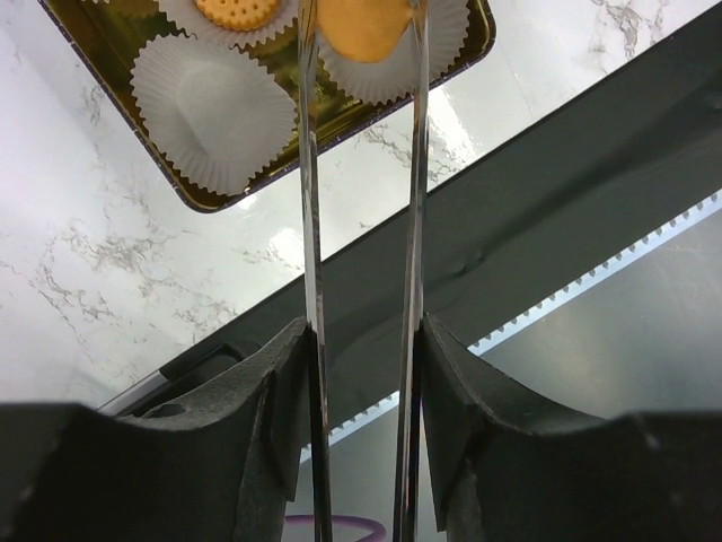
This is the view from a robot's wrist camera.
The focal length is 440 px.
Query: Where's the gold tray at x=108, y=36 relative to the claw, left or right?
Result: Relative to my fingers, the gold tray at x=108, y=36 is on my left.
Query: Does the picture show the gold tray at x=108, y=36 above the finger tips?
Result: Yes.
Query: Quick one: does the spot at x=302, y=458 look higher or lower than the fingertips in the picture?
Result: In the picture, the spot at x=302, y=458 appears lower than the fingertips.
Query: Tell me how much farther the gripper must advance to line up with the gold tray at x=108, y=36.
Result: Along where the gripper points, the separation between its tips and the gold tray at x=108, y=36 is 154 mm.
